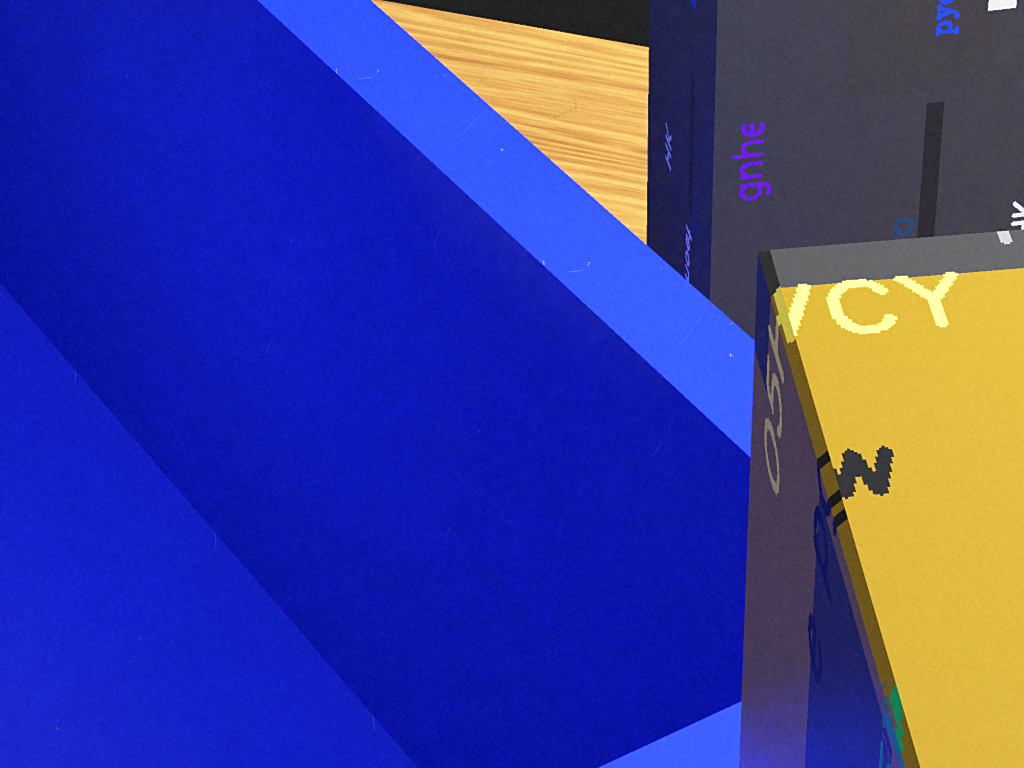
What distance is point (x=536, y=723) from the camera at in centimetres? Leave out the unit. 47.1
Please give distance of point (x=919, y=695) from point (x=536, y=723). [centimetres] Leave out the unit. 24.0
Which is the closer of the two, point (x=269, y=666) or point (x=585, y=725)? point (x=585, y=725)
